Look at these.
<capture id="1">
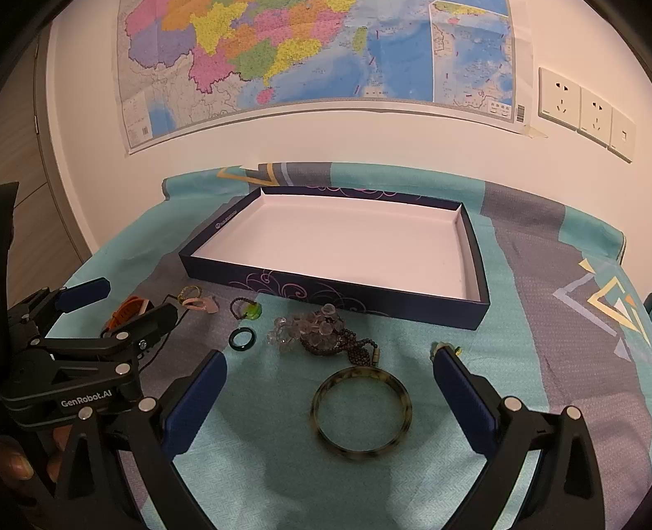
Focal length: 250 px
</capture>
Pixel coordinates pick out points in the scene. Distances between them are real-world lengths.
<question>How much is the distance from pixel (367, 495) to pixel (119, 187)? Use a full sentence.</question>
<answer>Measured point to point, pixel (367, 495) and pixel (119, 187) are 100.6 cm apart.</answer>
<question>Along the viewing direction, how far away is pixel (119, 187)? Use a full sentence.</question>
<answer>Pixel (119, 187) sits 63.4 cm from the camera.</answer>
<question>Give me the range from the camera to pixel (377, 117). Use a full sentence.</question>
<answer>Seen from the camera, pixel (377, 117) lies at a depth of 34.8 cm.</answer>
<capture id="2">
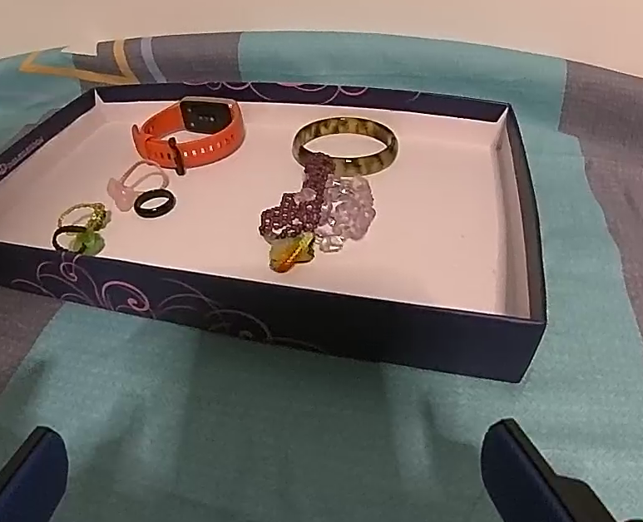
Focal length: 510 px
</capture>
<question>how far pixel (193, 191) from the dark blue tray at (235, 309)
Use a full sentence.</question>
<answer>Measured point to point, pixel (193, 191) and the dark blue tray at (235, 309) are 11.4 cm apart.</answer>
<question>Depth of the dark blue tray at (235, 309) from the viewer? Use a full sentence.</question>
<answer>From the viewpoint of this photo, the dark blue tray at (235, 309) is 18.3 cm away.</answer>
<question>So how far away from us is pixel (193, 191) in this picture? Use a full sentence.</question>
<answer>Along the camera's viewing axis, pixel (193, 191) is 27.5 cm out.</answer>
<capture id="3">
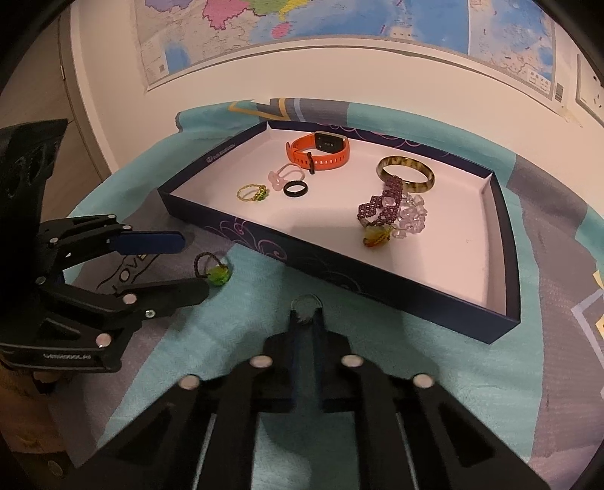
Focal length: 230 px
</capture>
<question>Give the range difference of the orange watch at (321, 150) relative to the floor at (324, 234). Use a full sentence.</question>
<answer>From the camera, the orange watch at (321, 150) is more distant than the floor at (324, 234) by 8.7 cm.</answer>
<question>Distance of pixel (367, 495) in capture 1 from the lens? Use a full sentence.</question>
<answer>The z-distance from the camera to pixel (367, 495) in capture 1 is 9.4 cm.</answer>
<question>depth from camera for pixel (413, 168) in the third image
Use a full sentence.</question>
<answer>Seen from the camera, pixel (413, 168) in the third image lies at a depth of 22.7 cm.</answer>
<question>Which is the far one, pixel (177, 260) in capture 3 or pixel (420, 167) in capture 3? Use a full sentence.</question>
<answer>Of pixel (177, 260) in capture 3 and pixel (420, 167) in capture 3, the camera is farther from pixel (420, 167) in capture 3.</answer>
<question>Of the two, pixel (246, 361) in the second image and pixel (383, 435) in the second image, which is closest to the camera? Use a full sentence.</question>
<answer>Of pixel (246, 361) in the second image and pixel (383, 435) in the second image, the one in front from the camera's view is pixel (383, 435) in the second image.</answer>
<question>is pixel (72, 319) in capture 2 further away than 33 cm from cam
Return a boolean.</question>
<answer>false</answer>
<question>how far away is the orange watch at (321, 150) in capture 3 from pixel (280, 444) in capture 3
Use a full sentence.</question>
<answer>The 3D distance between pixel (280, 444) in capture 3 and the orange watch at (321, 150) in capture 3 comes to 28.5 cm.</answer>
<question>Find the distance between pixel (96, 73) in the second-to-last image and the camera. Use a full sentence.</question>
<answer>The z-distance from the camera to pixel (96, 73) in the second-to-last image is 42.1 cm.</answer>
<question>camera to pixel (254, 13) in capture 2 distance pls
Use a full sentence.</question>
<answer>The distance from the camera to pixel (254, 13) in capture 2 comes out to 38.2 cm.</answer>
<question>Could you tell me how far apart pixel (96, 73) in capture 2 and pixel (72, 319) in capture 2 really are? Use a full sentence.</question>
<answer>The Euclidean distance from pixel (96, 73) in capture 2 to pixel (72, 319) in capture 2 measures 31.3 cm.</answer>
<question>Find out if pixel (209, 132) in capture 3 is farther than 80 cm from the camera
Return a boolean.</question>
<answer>false</answer>
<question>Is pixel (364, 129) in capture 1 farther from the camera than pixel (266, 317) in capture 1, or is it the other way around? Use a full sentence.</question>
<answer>Of pixel (364, 129) in capture 1 and pixel (266, 317) in capture 1, the more remote from the camera is pixel (364, 129) in capture 1.</answer>
